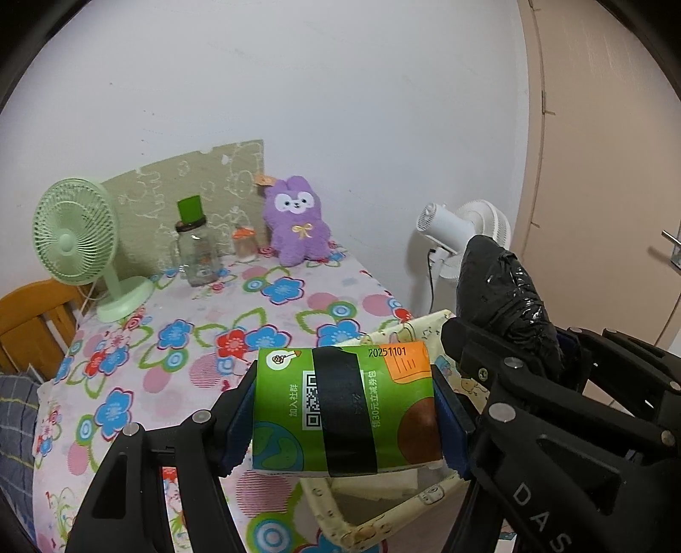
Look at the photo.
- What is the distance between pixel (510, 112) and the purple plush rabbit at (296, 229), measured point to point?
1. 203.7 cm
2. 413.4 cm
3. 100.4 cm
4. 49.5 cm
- 3. 100.4 cm
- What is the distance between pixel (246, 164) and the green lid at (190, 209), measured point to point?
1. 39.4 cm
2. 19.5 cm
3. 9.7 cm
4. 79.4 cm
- 2. 19.5 cm
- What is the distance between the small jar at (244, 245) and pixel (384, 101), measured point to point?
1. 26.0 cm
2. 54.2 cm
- 2. 54.2 cm
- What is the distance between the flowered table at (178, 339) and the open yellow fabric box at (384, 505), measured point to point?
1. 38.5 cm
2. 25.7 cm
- 1. 38.5 cm
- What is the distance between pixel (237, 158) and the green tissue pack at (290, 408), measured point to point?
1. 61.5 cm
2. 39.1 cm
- 1. 61.5 cm
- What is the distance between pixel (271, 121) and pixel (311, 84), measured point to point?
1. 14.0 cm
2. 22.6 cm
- 1. 14.0 cm
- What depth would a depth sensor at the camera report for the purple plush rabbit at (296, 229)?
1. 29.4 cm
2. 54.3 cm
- 2. 54.3 cm
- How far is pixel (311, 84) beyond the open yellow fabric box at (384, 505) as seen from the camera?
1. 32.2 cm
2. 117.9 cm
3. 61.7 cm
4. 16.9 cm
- 1. 32.2 cm
